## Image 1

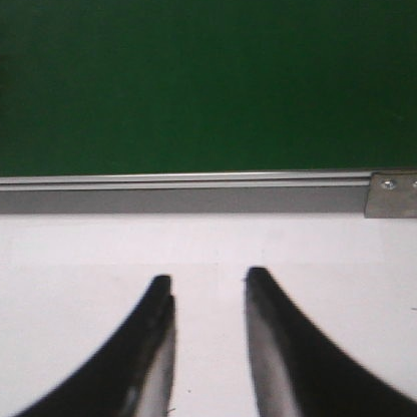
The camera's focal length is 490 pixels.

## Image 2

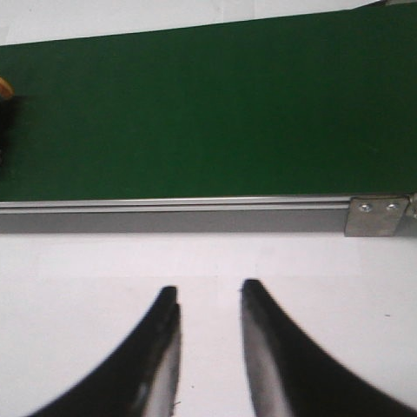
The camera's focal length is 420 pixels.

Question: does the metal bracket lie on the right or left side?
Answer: right

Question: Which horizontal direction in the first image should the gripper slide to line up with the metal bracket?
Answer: right

